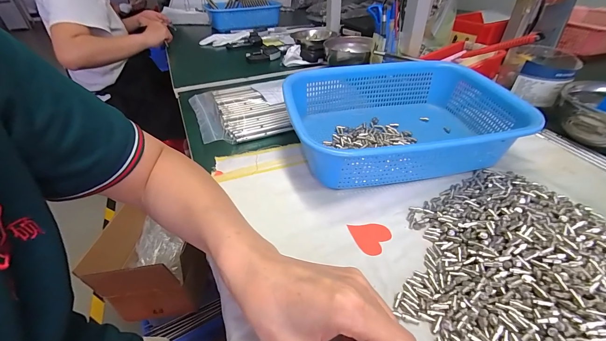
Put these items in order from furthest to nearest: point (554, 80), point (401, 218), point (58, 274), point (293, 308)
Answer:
point (554, 80) > point (401, 218) > point (58, 274) > point (293, 308)

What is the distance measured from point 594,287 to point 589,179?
0.600 ft

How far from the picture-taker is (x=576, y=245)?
237mm

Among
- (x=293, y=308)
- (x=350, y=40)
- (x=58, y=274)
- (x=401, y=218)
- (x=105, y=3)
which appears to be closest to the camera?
(x=293, y=308)

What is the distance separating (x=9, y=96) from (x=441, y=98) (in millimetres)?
500

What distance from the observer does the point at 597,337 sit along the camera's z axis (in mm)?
188

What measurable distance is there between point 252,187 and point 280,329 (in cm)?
19.5

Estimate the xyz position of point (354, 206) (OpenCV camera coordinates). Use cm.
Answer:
(5.7, 3.9, 30.8)

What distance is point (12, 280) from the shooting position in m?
0.180

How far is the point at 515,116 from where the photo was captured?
348 millimetres

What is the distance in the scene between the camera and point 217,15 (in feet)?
3.431

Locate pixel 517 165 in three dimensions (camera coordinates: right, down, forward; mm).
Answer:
(279, -7, 364)

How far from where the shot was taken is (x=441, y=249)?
261mm

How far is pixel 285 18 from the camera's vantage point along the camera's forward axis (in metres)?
1.445

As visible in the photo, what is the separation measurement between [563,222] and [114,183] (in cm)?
42.2

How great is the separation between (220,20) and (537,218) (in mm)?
1135

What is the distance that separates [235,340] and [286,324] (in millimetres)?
70

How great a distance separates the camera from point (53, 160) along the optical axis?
20.3cm

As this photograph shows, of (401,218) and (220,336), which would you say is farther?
(220,336)

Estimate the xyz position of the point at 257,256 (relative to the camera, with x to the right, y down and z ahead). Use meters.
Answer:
(-0.031, 0.059, 0.192)

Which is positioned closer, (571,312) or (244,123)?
(571,312)

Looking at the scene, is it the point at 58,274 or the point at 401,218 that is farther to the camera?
the point at 401,218

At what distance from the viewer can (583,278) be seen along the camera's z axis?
214 mm
